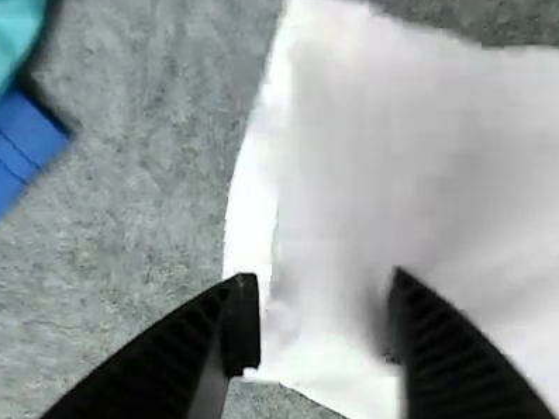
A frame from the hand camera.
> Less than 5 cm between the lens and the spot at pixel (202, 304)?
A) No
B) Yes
A)
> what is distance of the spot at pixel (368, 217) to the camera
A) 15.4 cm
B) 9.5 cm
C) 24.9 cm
A)
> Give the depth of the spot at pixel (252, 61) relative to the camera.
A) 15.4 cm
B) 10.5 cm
A)
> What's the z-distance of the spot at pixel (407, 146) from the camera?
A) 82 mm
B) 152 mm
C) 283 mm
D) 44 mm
B)
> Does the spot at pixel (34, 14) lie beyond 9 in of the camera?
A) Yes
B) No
B)
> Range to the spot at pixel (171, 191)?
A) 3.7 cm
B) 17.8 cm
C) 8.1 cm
B)
